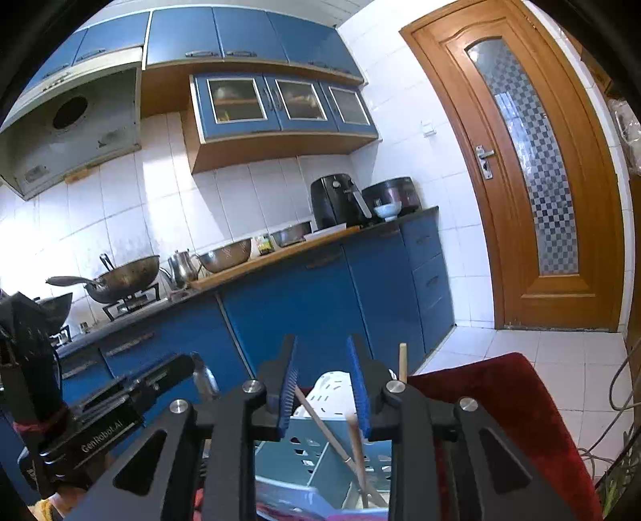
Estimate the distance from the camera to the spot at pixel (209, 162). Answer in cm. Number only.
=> 98.5
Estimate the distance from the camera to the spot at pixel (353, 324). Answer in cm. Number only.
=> 91.5
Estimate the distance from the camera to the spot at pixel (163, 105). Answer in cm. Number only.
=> 83.2
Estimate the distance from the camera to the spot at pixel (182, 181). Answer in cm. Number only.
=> 100.1
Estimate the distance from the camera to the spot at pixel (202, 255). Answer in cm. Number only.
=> 79.7
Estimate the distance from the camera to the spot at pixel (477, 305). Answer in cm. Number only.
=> 130.9
